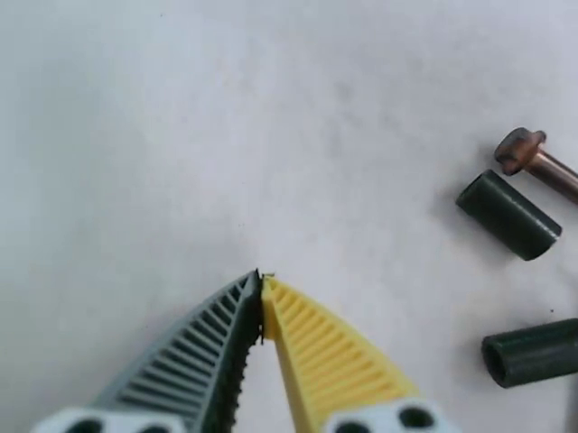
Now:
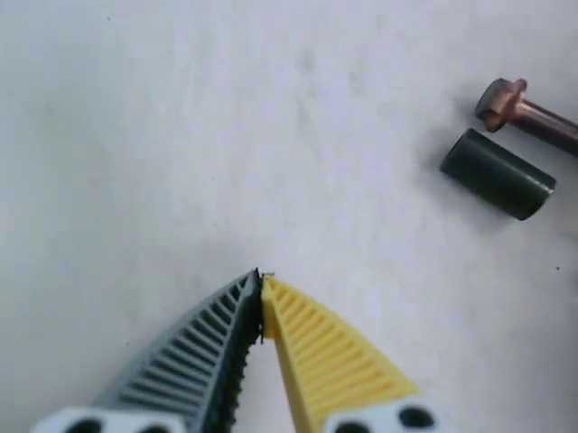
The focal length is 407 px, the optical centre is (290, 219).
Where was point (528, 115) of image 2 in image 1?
[544, 164]
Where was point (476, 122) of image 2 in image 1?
[495, 164]
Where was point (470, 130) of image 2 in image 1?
[489, 171]
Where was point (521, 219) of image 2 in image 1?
[526, 260]
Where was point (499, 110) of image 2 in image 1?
[517, 156]
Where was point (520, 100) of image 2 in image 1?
[538, 150]
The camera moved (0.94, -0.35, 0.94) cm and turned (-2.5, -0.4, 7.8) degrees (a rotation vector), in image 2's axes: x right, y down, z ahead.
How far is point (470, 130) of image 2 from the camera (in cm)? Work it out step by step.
In image 1: (489, 171)
Lens distortion: small
Without the rotation = (489, 171) rotated by (2.5, 0.4, -7.8) degrees = (484, 126)
Shift in x = 484 − 470 = 14 px
Pixels from centre = 484 − 290 = 194 px
Depth = (focal length × move right − pixels from centre × move ahead) / shift = (407 × 0.94 − 194 × 0.94) / 14 = (382.58 − 182.36) / 14 = 200.22 / 14 = 14.3 cm
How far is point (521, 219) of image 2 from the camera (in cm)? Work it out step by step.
In image 1: (526, 260)
Lens distortion: small
Without the rotation = (526, 260) rotated by (2.5, 0.4, -7.8) degrees = (532, 210)
Shift in x = 532 − 521 = 11 px
Pixels from centre = 532 − 290 = 242 px
Depth = (focal length × move right − pixels from centre × move ahead) / shift = (407 × 0.94 − 242 × 0.94) / 11 = (382.58 − 227.48) / 11 = 155.1 / 11 = 14.1 cm
